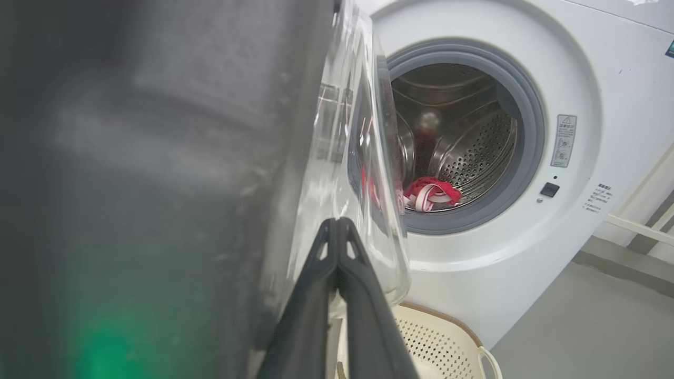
Q: What's the depth of the spot at pixel (449, 246) in this frame? Reply in plain English.
A: Approximately 0.510 m.
Q: What's the depth of the white front-loading washing machine at pixel (605, 78) in this frame? Reply in plain English.
A: Approximately 0.324 m.
Q: What's the depth of the spot at pixel (616, 179) in this frame? Reply in plain English.
A: Approximately 0.363 m.
